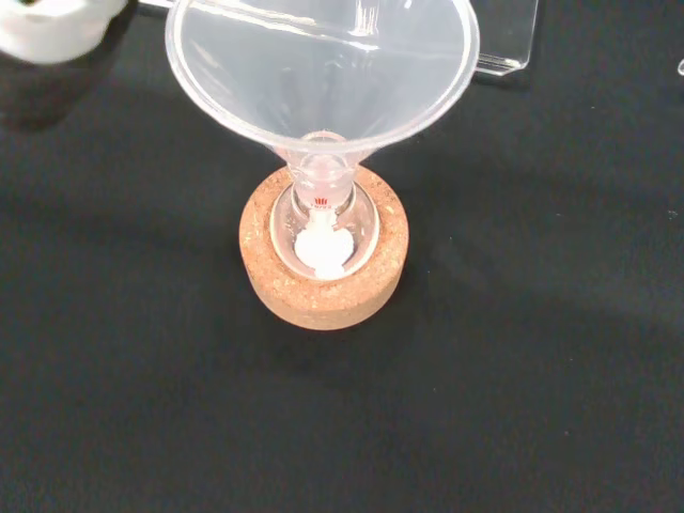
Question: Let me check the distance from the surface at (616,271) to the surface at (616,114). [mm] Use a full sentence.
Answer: The surface at (616,271) and the surface at (616,114) are 96 millimetres apart.

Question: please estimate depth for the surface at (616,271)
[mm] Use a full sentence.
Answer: The z-distance from the camera to the surface at (616,271) is 332 millimetres.

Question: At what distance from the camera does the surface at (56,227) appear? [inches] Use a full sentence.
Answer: The camera is separated from the surface at (56,227) by 13.1 inches.

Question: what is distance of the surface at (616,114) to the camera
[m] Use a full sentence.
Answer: In this image, the depth of the surface at (616,114) is roughly 0.369 metres.

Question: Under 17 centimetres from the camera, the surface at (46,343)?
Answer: no

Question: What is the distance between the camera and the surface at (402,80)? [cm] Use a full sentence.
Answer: From the viewpoint of this photo, the surface at (402,80) is 21.3 centimetres away.

